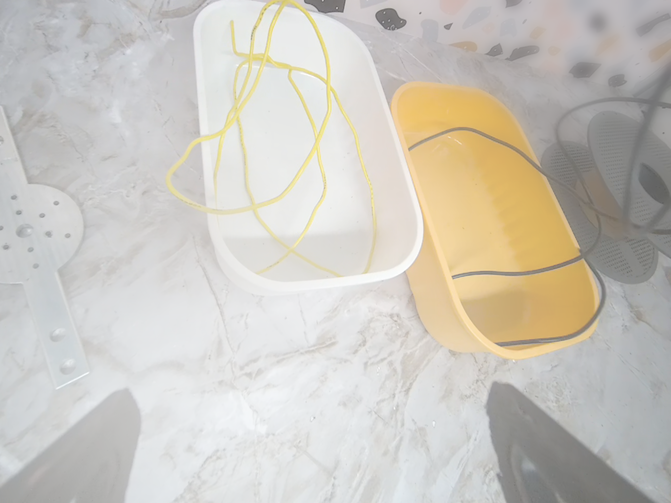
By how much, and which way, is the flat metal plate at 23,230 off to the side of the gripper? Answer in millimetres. left: 194 mm
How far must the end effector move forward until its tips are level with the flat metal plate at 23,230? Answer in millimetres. 148 mm
